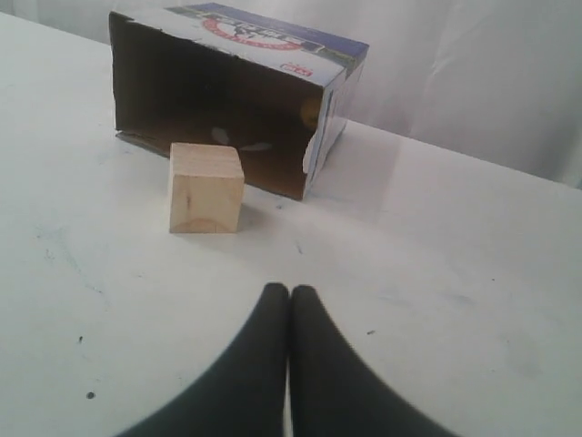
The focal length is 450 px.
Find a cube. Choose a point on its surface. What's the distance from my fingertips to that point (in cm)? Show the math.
Where the fingertips would meet: at (287, 318), depth ≈ 12.0 cm
Cube: at (205, 188), depth ≈ 38.0 cm
Forward = object depth − fingertip depth = 38.0 − 12.0 = 26.0 cm
Right of the fingertips ≈ -7.1 cm
Down from the fingertips ≈ -4.2 cm
Total distance = √(forward² + right² + down²) = √(26.0² + (-7.1)² + (-4.2)²) = 27.3 cm
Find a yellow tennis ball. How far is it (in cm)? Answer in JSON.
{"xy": [311, 111], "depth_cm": 42.9}
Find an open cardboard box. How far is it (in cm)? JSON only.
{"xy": [273, 55], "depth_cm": 46.2}
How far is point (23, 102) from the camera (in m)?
0.55
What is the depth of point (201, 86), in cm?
47.2
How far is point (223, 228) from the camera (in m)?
0.41
